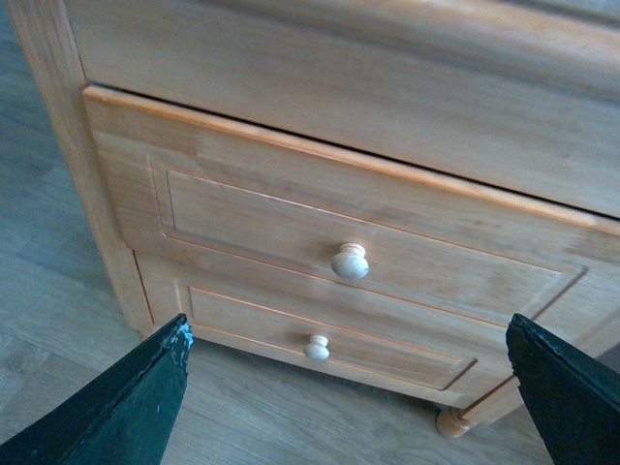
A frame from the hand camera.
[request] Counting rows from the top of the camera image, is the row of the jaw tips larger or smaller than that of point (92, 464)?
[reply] The row number is smaller for the jaw tips.
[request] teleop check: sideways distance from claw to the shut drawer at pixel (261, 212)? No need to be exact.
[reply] About 4 centimeters to the left.
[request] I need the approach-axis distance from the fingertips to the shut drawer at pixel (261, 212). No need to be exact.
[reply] Estimated 16 centimeters.
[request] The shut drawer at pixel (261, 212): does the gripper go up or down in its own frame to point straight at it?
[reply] It's down in the gripper's frame.
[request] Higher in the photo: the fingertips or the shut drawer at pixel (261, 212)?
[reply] The shut drawer at pixel (261, 212) is higher in the photo.
